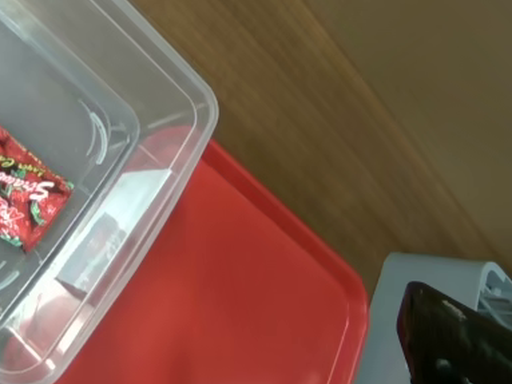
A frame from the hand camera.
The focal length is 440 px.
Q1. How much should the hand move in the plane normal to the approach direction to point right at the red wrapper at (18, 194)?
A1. It's 11.0 centimetres left and 7.3 centimetres down.

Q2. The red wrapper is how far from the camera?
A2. Approximately 27.4 centimetres.

